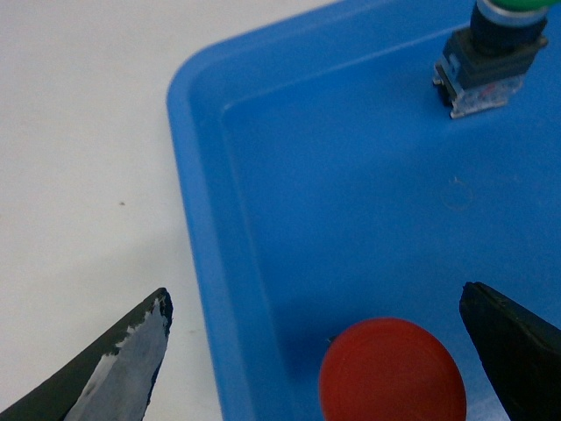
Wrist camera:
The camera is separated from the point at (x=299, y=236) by 19.0 centimetres.
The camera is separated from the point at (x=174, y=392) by 17.6 centimetres.
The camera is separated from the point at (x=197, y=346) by 18.2 centimetres.
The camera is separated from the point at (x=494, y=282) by 16.7 centimetres.
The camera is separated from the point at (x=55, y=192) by 23.1 centimetres.
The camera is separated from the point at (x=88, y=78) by 26.7 centimetres.
